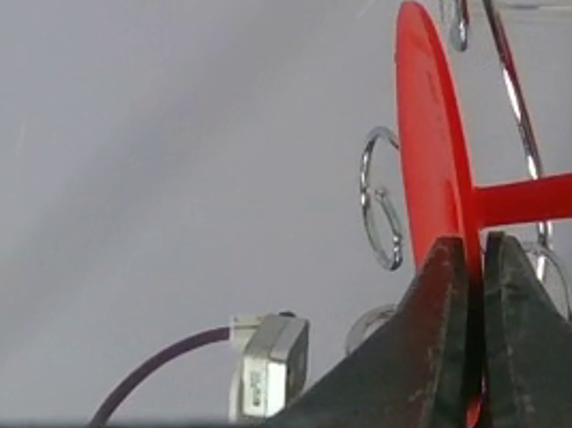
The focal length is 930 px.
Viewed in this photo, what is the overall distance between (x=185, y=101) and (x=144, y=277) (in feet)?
0.50

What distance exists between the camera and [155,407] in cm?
85.7

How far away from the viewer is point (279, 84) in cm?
78.4

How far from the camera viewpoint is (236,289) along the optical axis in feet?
2.74

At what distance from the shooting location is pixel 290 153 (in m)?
0.80

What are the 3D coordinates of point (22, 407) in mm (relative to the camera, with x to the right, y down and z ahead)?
(-209, 157, 841)

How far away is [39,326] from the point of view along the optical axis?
2.692 feet

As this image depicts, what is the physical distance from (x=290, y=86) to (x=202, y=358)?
9.82 inches

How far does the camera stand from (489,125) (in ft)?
2.66

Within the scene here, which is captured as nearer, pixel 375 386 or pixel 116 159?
pixel 375 386

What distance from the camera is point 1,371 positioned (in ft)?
2.72

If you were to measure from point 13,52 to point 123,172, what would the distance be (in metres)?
0.12

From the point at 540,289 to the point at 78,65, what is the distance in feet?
2.25

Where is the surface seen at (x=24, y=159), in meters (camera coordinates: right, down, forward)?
(-0.196, -0.045, 0.777)

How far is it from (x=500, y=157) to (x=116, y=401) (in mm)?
390

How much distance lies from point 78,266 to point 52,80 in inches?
6.05

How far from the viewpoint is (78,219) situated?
2.615ft

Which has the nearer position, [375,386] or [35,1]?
[375,386]

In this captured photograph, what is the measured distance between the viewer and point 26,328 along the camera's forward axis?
2.687 feet

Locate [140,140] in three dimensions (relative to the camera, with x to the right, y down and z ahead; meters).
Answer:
(-0.112, -0.061, 0.783)
